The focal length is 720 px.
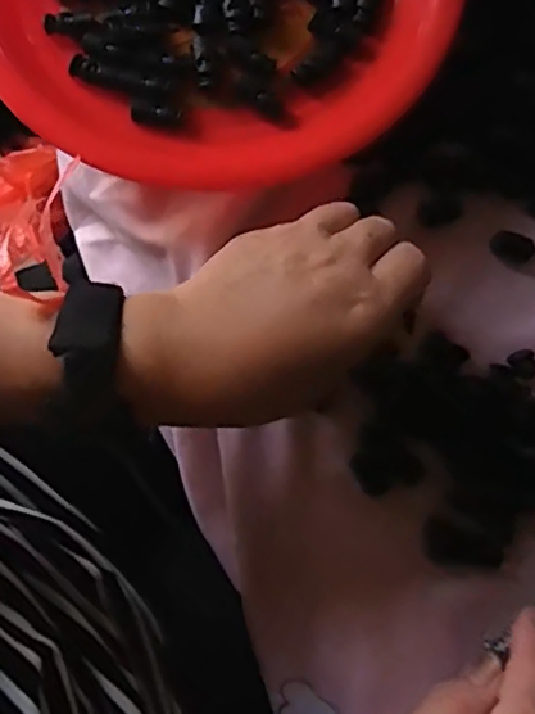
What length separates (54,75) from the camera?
1.126ft

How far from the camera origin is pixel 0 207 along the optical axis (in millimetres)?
634

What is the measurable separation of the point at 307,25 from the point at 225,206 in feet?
0.350

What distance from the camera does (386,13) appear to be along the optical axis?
1.206 feet

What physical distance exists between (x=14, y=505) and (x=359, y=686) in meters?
0.196

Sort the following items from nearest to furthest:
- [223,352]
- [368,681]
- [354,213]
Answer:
[223,352] < [354,213] < [368,681]

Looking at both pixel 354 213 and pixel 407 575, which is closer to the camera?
pixel 354 213

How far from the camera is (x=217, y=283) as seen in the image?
12.15 inches

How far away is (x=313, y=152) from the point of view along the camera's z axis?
13.71 inches

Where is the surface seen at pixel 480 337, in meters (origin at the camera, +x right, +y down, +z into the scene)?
(0.110, -0.013, 0.400)

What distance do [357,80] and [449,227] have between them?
0.309 ft

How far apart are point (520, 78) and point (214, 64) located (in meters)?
0.162

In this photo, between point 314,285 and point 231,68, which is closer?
point 314,285

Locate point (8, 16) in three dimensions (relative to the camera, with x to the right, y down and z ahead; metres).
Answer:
(-0.135, -0.178, 0.342)

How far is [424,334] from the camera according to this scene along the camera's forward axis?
1.292 feet

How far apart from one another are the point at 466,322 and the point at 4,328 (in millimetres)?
240

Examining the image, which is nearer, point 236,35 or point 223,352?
point 223,352

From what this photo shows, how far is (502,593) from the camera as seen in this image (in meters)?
0.388

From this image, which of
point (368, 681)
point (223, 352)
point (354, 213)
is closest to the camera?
point (223, 352)

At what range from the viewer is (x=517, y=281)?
0.405m

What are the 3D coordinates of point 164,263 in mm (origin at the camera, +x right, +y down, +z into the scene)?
(-54, -50, 372)

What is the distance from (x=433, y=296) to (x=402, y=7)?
6.03 inches

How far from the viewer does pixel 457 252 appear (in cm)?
40.0
